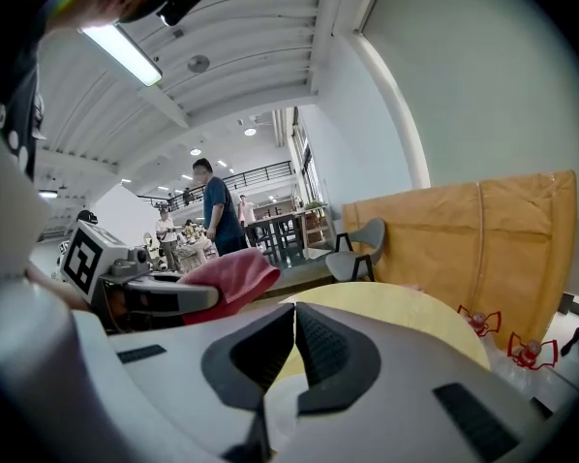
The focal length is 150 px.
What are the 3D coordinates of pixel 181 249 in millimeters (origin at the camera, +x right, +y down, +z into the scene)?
(-2217, 371, 2584)

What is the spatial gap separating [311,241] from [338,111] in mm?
2672

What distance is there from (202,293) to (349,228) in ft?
6.215

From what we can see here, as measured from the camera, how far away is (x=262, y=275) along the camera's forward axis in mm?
189

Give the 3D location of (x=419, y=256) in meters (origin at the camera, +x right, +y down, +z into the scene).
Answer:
(0.851, 0.165, 0.745)

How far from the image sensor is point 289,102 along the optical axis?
1.722 meters

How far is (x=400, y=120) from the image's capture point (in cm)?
69.3

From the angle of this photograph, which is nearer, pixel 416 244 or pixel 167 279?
pixel 167 279

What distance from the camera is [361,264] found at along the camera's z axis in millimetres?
1063

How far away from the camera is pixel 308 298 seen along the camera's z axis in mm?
492

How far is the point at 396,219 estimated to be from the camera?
0.932 m

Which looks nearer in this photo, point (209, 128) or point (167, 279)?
point (167, 279)

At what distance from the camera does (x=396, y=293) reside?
14.39 inches

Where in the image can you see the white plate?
(278, 424)

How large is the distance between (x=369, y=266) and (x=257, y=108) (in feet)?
7.998

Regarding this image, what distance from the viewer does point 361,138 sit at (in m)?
1.139

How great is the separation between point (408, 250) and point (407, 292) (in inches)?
27.43

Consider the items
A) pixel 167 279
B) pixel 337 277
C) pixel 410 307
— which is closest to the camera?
pixel 167 279
